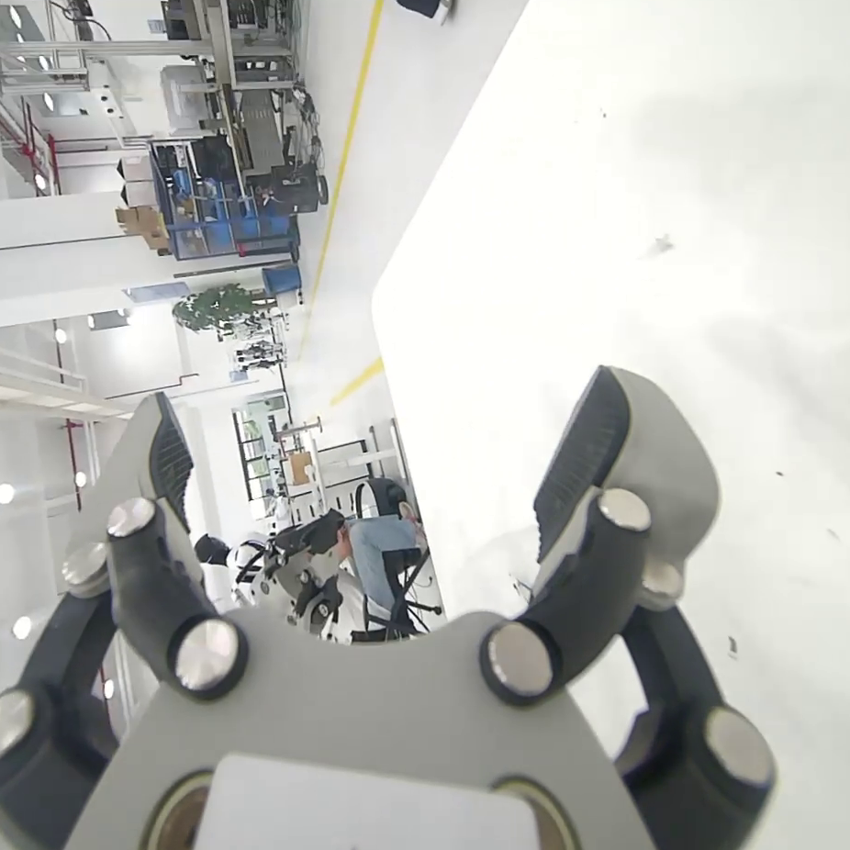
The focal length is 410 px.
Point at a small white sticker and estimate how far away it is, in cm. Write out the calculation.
Pixel: (277, 820)
Endpoints: (203, 818), (534, 818)
Size in the image = 534 - 203 = 331 px
Physical size: about 3.6 cm
Depth = focal length * physical size / size in the image = 410 * 3.6 / 331 = 4.5 cm
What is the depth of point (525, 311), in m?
0.310
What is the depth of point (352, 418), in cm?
423.8
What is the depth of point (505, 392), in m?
0.360
